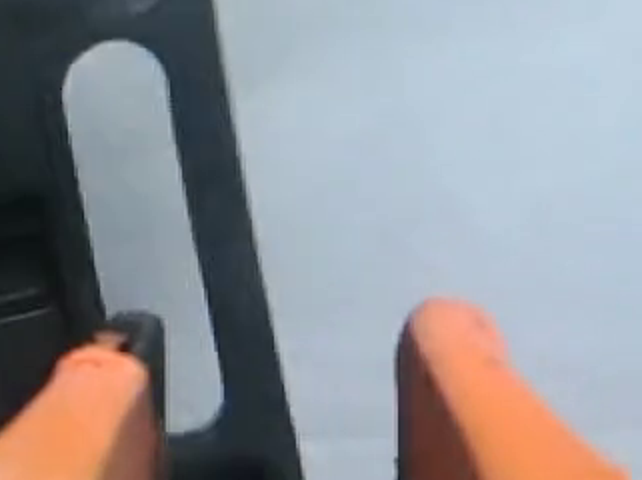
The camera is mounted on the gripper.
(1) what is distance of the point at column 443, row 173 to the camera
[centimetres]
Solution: Its depth is about 32.7 centimetres.
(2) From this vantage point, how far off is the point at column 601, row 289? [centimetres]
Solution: The point at column 601, row 289 sits about 32.2 centimetres away.
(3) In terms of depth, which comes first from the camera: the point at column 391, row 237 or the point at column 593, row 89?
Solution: Going with the point at column 593, row 89.
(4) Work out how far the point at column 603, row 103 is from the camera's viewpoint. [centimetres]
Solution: Close to 29.3 centimetres.
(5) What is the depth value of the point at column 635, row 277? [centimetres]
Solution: Looks like 31.5 centimetres.
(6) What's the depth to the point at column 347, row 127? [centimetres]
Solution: 33.5 centimetres.
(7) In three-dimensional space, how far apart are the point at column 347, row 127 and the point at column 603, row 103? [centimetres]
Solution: The distance is about 8.6 centimetres.
